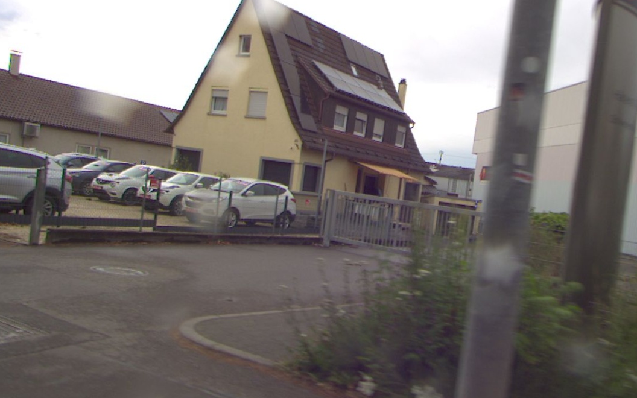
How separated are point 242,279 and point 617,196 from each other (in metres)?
6.32

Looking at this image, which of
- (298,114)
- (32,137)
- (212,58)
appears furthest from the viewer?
(32,137)

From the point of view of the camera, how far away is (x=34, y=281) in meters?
7.39

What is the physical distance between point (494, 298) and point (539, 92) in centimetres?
118

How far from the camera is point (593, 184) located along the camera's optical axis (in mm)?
4709

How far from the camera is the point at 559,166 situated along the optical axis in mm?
47905

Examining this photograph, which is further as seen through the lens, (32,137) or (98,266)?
(32,137)

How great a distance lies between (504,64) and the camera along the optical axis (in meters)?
3.43

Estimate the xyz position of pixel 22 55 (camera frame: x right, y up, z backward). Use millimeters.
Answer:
(-18711, 8813, -40581)

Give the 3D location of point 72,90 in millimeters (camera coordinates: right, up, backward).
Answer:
(-16893, 7276, -43755)

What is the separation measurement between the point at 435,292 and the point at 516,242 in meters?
1.04

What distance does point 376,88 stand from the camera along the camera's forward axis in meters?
34.8

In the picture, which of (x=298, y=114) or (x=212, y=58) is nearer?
(x=298, y=114)

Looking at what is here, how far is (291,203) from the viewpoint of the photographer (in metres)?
22.0

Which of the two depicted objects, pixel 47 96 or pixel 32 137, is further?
pixel 47 96

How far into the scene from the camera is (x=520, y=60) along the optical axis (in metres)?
3.32

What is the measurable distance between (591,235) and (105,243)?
31.2 ft

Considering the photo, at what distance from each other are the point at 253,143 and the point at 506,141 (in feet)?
84.6

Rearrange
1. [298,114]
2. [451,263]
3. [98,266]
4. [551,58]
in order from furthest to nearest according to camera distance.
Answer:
1. [298,114]
2. [98,266]
3. [451,263]
4. [551,58]

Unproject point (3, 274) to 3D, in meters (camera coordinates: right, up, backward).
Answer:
(-3.77, -0.89, -7.70)

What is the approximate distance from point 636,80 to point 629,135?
0.48m

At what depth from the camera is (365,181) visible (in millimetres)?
32154

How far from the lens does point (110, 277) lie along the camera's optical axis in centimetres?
830
